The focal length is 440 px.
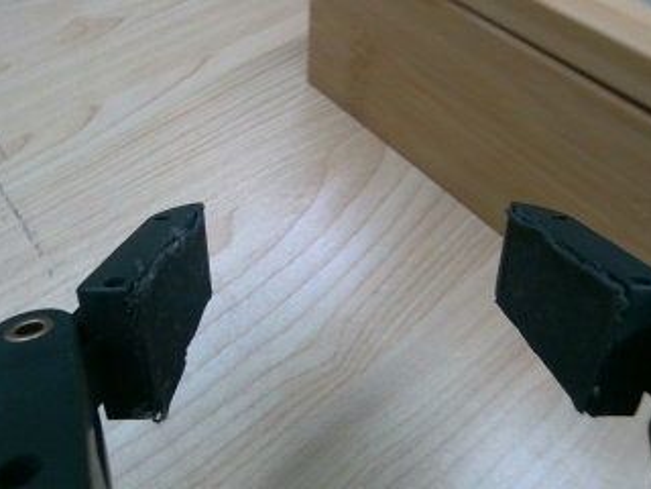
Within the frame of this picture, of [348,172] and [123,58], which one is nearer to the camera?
[348,172]

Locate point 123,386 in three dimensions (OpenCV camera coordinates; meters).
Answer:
(-0.035, 0.024, 0.075)

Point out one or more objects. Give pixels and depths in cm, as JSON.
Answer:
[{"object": "tea box", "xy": [546, 131], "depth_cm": 14.4}]

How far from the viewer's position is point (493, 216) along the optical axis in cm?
18.3

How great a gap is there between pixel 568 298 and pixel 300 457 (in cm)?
9.6

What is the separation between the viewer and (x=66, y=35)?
0.809 feet

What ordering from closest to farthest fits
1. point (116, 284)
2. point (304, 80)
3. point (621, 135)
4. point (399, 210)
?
point (116, 284) < point (621, 135) < point (399, 210) < point (304, 80)

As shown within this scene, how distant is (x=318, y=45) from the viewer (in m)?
0.211

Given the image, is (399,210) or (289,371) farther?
(399,210)

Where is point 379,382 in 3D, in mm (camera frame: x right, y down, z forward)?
(18, 47, 151)

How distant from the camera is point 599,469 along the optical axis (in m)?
0.140

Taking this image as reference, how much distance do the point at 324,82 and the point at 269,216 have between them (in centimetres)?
8.2

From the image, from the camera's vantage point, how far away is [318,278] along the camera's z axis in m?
0.172

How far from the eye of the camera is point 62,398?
0.056 meters

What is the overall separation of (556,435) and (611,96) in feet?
0.350

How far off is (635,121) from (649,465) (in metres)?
0.109

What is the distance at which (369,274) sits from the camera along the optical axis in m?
0.174

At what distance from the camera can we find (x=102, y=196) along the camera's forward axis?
18.7 cm
